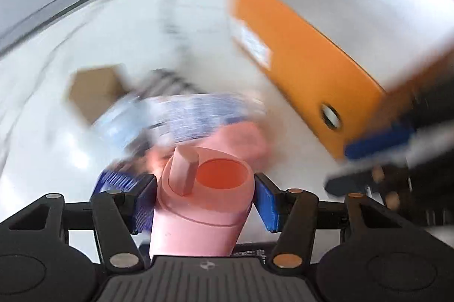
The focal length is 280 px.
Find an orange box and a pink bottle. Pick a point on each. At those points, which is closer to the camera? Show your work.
Orange box: pixel (349, 25), depth ≈ 36.4 cm
Pink bottle: pixel (204, 196), depth ≈ 12.3 cm
Depths: 12.3 < 36.4
Answer: pink bottle
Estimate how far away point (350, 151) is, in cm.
19.4
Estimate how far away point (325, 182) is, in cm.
24.0
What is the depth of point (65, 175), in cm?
27.9
